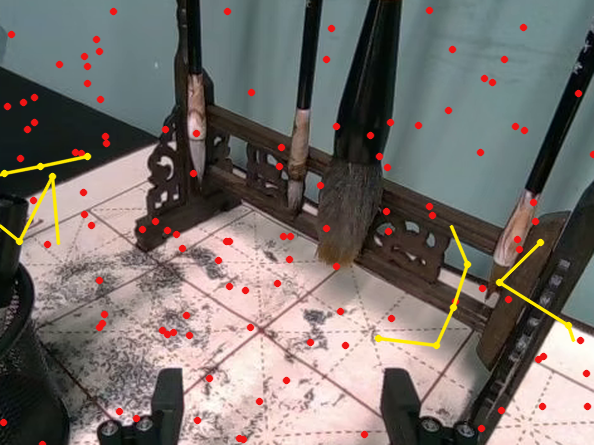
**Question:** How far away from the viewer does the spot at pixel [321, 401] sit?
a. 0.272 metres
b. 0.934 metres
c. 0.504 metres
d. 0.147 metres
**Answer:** a.

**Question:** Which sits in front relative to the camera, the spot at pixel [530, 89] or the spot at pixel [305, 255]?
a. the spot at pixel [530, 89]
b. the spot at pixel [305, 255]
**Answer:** a.

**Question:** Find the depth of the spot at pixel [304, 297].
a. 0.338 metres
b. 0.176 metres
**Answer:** a.

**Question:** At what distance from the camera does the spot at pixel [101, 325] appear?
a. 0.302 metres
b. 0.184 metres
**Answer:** a.

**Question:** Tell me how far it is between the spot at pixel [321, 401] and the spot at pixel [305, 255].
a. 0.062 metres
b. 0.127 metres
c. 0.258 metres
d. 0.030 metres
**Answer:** b.

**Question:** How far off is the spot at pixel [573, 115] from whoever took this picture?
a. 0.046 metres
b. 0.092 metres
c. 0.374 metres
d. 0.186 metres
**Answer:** d.

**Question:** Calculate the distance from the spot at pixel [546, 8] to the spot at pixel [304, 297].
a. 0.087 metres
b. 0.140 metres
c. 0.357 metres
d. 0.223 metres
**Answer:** d.

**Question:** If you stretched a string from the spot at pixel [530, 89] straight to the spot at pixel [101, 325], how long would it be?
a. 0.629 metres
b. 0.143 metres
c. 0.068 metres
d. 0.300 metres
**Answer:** d.

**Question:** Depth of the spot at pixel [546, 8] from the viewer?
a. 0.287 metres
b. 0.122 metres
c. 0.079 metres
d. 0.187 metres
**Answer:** a.

